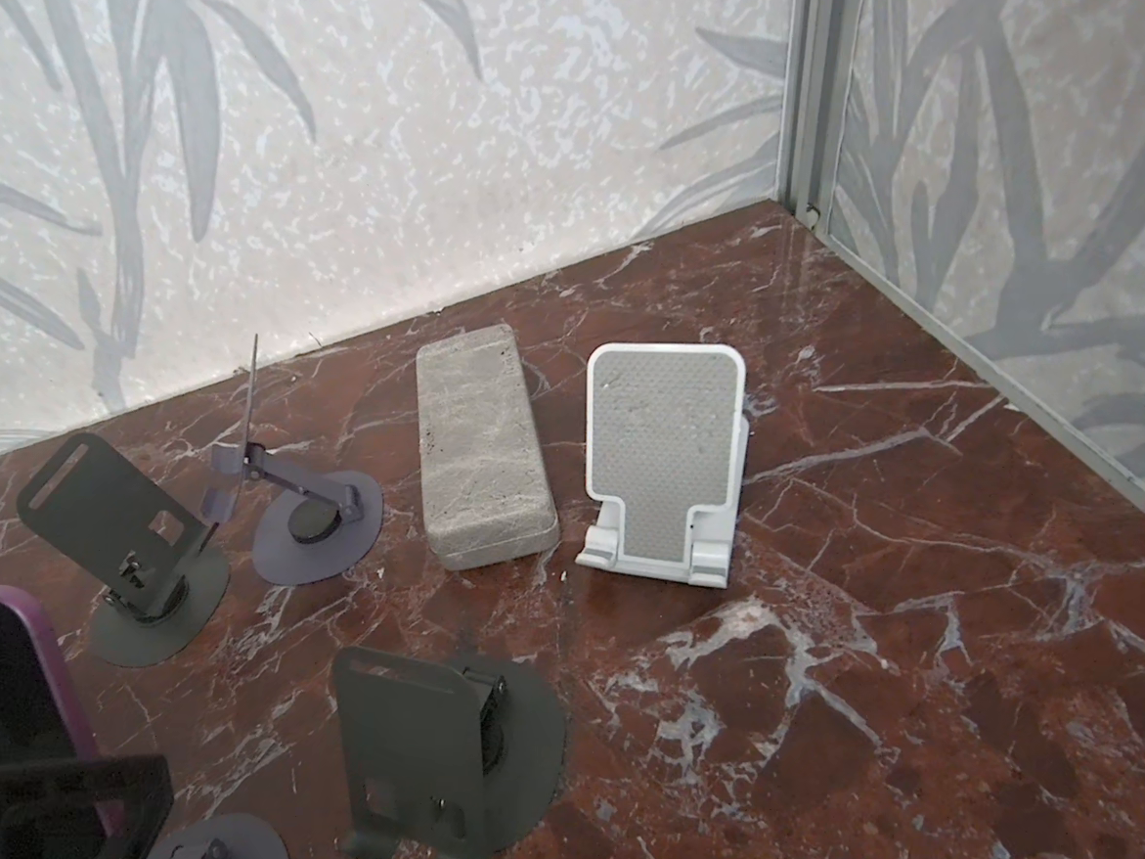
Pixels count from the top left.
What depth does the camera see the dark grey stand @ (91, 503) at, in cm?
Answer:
33.2 centimetres
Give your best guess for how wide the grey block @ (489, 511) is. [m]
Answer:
0.065 metres
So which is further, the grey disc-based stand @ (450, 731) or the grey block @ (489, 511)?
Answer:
the grey block
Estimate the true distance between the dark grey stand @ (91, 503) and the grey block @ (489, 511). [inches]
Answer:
7.9 inches
